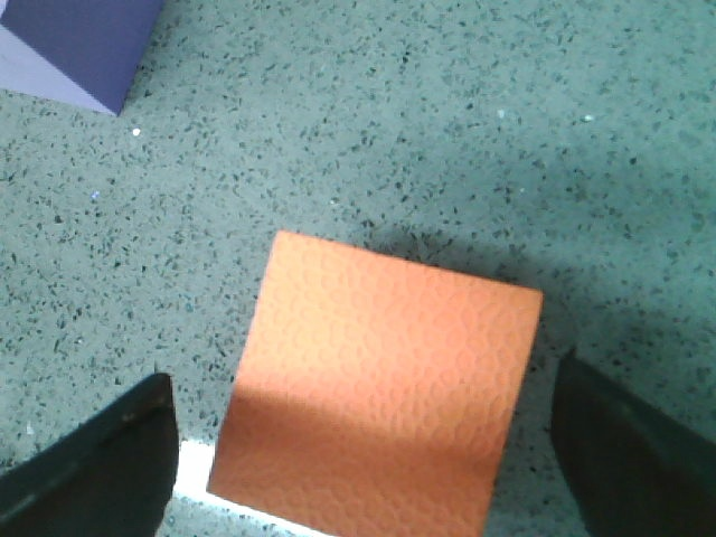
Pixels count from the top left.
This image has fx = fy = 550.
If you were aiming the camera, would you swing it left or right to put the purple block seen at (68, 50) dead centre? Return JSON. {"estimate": "left"}
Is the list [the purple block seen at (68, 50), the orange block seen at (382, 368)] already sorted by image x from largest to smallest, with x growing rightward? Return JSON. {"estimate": "no"}
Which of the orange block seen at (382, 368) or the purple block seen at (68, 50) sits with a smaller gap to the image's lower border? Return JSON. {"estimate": "the orange block"}
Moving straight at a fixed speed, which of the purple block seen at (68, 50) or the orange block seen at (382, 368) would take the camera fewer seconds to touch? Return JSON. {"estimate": "the orange block"}
